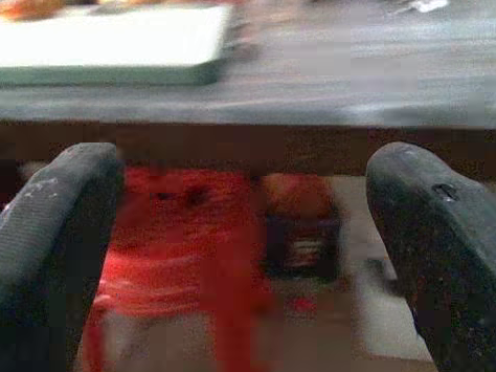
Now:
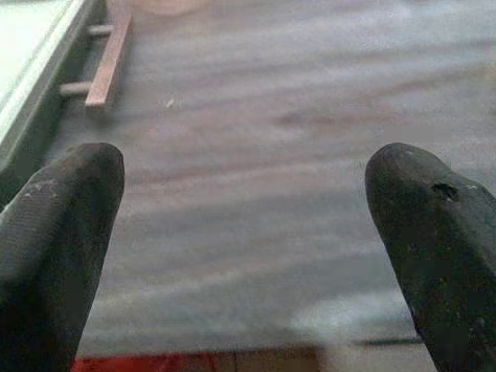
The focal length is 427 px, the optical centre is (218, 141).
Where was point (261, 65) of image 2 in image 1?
[333, 42]
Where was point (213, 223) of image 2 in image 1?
[310, 87]
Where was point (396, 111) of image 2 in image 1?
[406, 60]
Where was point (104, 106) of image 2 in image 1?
[252, 49]
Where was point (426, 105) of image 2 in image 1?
[424, 58]
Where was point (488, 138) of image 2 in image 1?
[453, 69]
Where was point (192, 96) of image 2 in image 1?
[295, 52]
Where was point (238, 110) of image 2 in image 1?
[320, 57]
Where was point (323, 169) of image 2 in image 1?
[364, 75]
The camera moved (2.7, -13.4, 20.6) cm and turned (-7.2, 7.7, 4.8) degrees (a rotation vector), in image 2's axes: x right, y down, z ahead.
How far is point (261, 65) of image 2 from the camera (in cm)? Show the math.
Match in image 1: (333, 42)
Lens distortion: small
With the camera's turn undone = (333, 42) rotated by (7.2, -7.7, -4.8) degrees = (266, -20)
Shift in y = -20 - 65 = -85 px
Pixels from centre = -20 - 141 = -161 px
Depth = (focal length * move down - pixels from centre * move ahead) / shift = (427 * (-13.4) - (-161) * 20.6) / (-85) = (-5721.8 - (-3316.6)) / (-85) = -2405.2 / (-85) = 28.3 cm
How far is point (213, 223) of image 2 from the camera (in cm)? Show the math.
Match in image 1: (310, 87)
Lens distortion: small
With the camera's turn undone = (310, 87) rotated by (7.2, -7.7, -4.8) degrees = (246, 28)
Shift in y = 28 - 223 = -195 px
Pixels from centre = 28 - 141 = -113 px
Depth = (focal length * move down - pixels from centre * move ahead) / shift = (427 * (-13.4) - (-113) * 20.6) / (-195) = (-5721.8 - (-2327.8)) / (-195) = -3394 / (-195) = 17.4 cm
